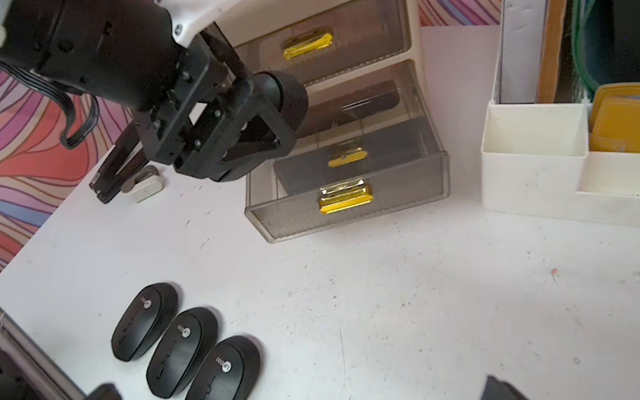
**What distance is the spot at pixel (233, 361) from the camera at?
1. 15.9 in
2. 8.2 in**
1. 15.9 in

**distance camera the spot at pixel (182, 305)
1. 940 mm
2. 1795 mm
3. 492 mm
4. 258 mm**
3. 492 mm

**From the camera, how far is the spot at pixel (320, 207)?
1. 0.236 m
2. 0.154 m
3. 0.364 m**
3. 0.364 m

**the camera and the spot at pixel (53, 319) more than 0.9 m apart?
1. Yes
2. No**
2. No

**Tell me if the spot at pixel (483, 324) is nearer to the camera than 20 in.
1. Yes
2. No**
1. Yes

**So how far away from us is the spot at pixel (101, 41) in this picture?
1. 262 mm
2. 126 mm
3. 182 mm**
3. 182 mm

